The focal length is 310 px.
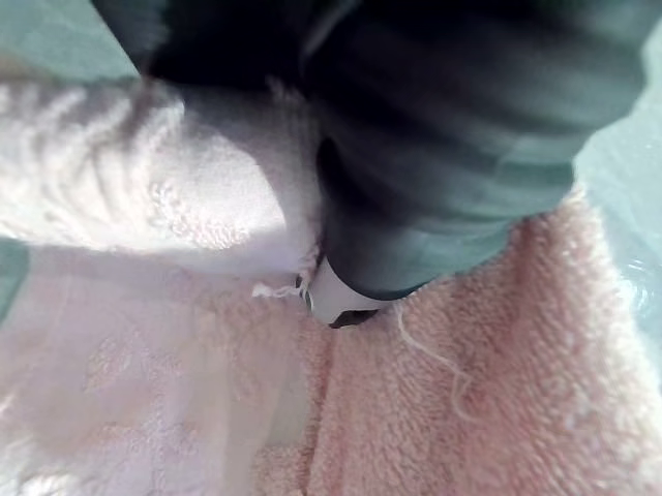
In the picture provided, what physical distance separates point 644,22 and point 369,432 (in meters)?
0.091

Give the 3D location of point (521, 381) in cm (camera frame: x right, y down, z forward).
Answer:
(3.7, 2.5, 6.2)

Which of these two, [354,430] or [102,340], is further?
[102,340]

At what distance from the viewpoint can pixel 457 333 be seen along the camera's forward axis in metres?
0.074

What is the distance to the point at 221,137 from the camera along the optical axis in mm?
71

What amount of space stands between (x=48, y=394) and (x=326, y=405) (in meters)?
0.102

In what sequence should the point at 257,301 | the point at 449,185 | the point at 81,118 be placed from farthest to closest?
the point at 257,301
the point at 81,118
the point at 449,185

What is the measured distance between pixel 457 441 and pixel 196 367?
93mm

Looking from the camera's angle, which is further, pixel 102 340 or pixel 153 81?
pixel 102 340

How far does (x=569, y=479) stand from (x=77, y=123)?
0.126 m

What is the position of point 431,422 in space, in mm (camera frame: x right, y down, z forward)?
(22, 39, 74)

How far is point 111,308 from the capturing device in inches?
4.95

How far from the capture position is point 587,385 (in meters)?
0.054

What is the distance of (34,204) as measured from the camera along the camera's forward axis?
7.6 cm

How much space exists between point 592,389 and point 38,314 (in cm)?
17.5

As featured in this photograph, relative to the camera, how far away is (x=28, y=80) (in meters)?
0.074

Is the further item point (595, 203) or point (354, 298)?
point (595, 203)

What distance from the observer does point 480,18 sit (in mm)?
33

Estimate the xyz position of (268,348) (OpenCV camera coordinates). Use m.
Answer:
(-0.026, 0.034, 0.116)

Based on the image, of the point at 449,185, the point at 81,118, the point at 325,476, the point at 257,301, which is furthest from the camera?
the point at 257,301

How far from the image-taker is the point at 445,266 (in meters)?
0.062

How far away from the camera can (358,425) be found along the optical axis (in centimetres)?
8.7
